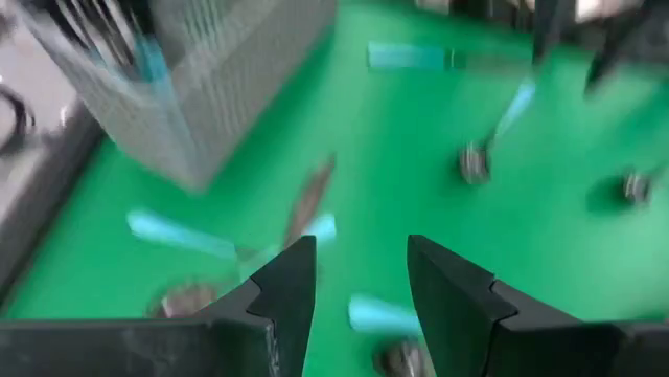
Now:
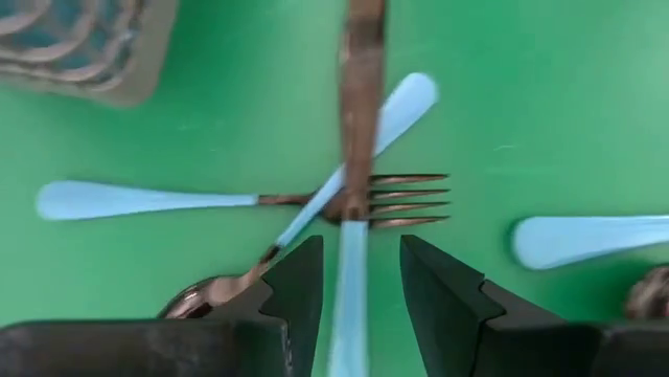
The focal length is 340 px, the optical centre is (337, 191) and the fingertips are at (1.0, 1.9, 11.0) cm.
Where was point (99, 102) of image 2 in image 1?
[181, 189]
